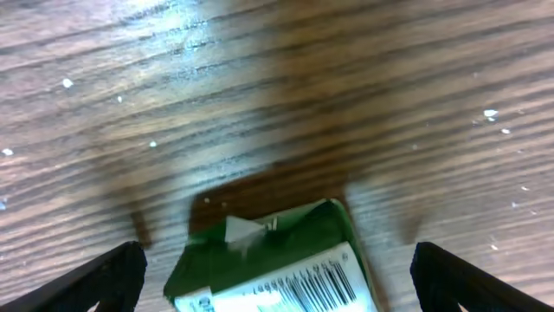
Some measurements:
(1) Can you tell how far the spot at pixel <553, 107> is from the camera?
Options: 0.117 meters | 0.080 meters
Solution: 0.080 meters
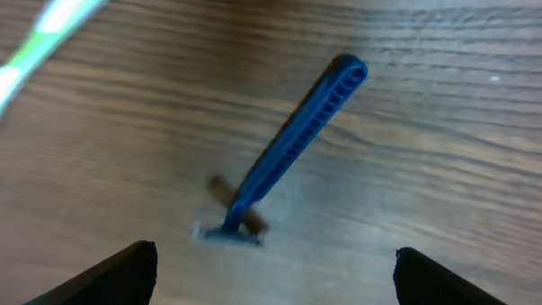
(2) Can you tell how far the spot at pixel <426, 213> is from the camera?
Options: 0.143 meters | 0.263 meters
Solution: 0.143 meters
